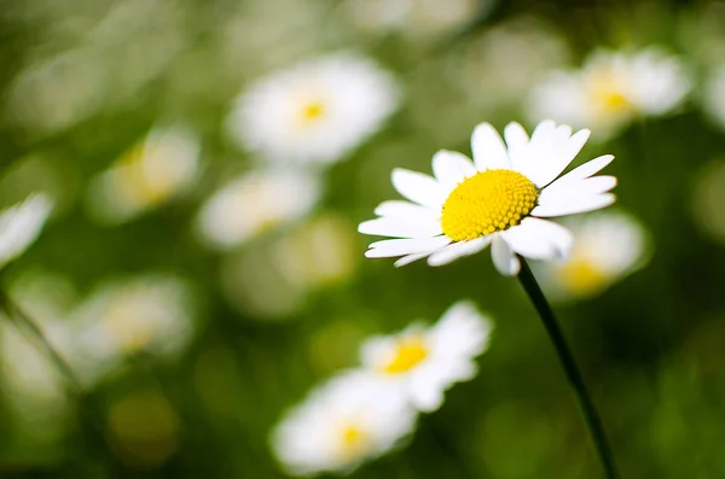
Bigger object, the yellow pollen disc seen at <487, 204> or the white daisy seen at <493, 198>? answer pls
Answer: the white daisy
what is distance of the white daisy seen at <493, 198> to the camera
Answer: 16.7 cm
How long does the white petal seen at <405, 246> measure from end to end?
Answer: 1.2 cm
